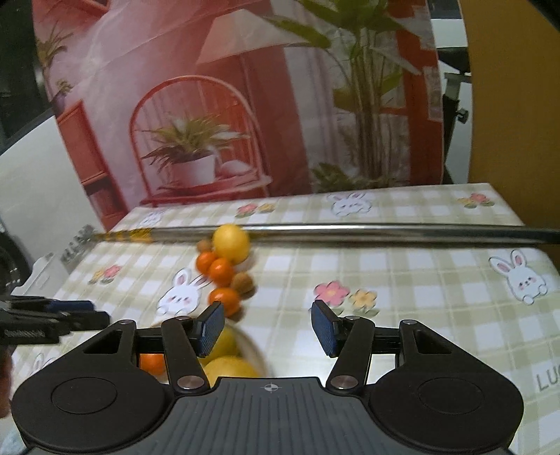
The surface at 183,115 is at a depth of 67 centimetres.
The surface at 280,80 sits 58 centimetres from the camera.
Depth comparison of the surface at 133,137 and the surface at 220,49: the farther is the surface at 133,137.
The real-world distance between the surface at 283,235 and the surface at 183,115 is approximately 53 centimetres.
